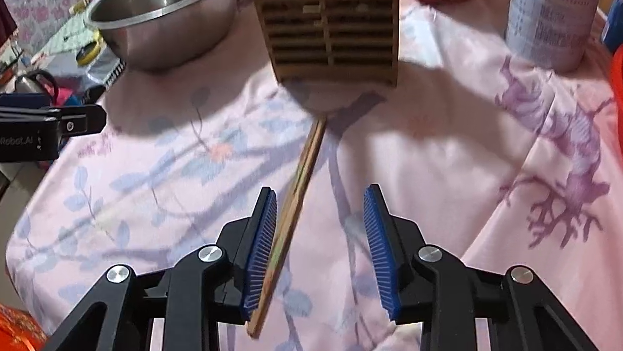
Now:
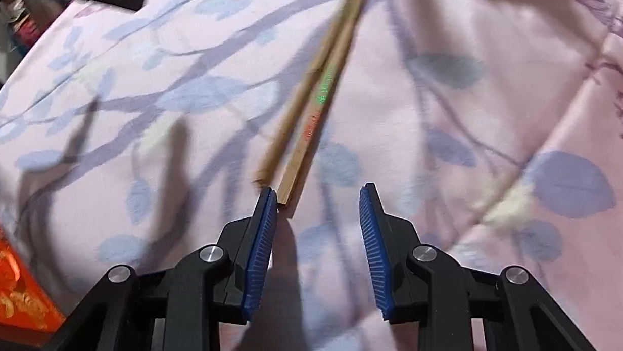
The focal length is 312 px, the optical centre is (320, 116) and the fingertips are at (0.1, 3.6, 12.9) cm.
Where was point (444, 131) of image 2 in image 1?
[366, 275]
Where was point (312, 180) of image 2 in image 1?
[281, 314]
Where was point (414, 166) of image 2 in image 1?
[344, 302]
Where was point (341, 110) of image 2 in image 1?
[296, 264]
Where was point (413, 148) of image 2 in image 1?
[344, 290]
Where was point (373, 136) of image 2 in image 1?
[319, 283]
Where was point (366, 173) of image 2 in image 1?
[315, 308]
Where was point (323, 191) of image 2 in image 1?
[288, 321]
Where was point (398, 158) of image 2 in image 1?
[335, 297]
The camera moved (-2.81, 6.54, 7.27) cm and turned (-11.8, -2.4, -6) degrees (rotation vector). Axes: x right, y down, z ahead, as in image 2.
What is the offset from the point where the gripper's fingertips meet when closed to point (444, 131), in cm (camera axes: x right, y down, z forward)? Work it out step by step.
Match in image 1: (366, 275)
Lens distortion: noticeable, but triangulation still works here
With the camera's turn undone = (366, 275) rotated by (11.8, 2.4, 6) degrees = (363, 206)
Parallax in x = 363 − 444 = -81 px
Pixels from centre = 363 − 320 = 43 px
Depth = (focal length × move right − pixels from centre × move ahead) ÷ parallax = (312 × (-2.81) − 43 × 7.27) ÷ (-81) = (-876.72 − 312.61) ÷ (-81) = -1189.33 ÷ (-81) = 14.7 cm
Right of the camera ≈ 6.2 cm
Down from the camera ≈ 0.7 cm
Offset = (right, down, depth) − fingertips = (6.2, 0.7, 14.7) − (0.1, 3.6, 12.9) = (6.1, -2.9, 1.8) cm
If I closed now, would that point be between the fingertips? no
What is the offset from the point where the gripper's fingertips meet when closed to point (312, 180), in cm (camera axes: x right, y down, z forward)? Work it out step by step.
Match in image 1: (281, 314)
Lens distortion: too large to triangulate
Depth by eye ≈ 13.6 cm
Right of the camera = (x − centre x) × depth ÷ focal length = (312 − 320) × 13.6 ÷ 312 = -0.3 cm
Down from the camera = (y − centre y) × depth ÷ focal length = (180 − 116) × 13.6 ÷ 312 = 2.8 cm
Offset = (right, down, depth) − fingertips = (-0.3, 2.8, 13.6) − (0.1, 3.6, 12.9) = (-0.4, -0.8, 0.7) cm
If I closed now, would that point be between the fingertips? maybe
